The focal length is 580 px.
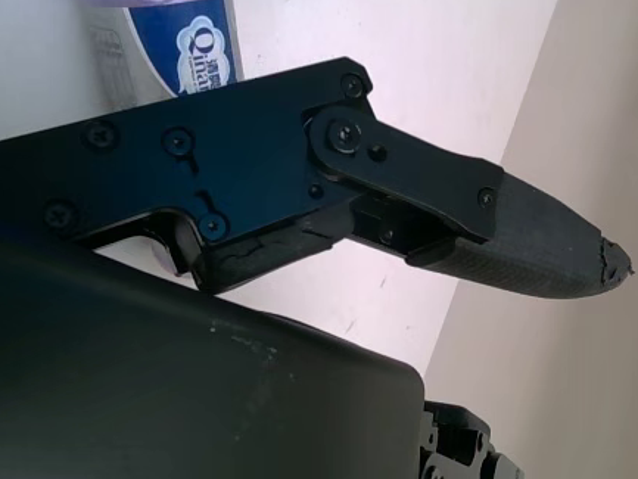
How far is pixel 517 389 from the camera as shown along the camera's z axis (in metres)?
0.80

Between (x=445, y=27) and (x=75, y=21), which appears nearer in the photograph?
(x=75, y=21)

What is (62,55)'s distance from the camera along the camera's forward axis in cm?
20.4

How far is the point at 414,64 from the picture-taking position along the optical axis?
41.4 cm

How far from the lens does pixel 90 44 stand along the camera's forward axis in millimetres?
211

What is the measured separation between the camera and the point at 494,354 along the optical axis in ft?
2.68

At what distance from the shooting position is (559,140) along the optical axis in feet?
2.81

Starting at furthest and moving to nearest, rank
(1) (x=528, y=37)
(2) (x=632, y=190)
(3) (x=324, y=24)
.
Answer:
(2) (x=632, y=190) > (1) (x=528, y=37) > (3) (x=324, y=24)

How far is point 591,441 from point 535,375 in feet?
0.36

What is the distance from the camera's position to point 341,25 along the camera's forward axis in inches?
12.91

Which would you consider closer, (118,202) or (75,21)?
(118,202)

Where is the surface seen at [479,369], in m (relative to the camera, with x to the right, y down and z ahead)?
(0.232, 0.187, 0.822)

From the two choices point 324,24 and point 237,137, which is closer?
point 237,137

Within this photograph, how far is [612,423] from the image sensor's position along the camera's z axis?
2.416 feet

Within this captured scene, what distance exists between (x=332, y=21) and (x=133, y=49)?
0.15 m

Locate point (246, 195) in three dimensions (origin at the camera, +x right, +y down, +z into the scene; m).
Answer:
(-0.010, -0.006, 0.082)

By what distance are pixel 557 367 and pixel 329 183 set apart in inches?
31.09

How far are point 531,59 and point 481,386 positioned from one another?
45.5cm

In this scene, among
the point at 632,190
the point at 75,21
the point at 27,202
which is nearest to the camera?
the point at 27,202

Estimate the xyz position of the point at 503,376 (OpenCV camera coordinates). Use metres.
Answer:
(0.262, 0.195, 0.807)

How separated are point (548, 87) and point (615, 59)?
0.11 meters

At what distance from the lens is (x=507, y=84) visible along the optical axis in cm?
59.9
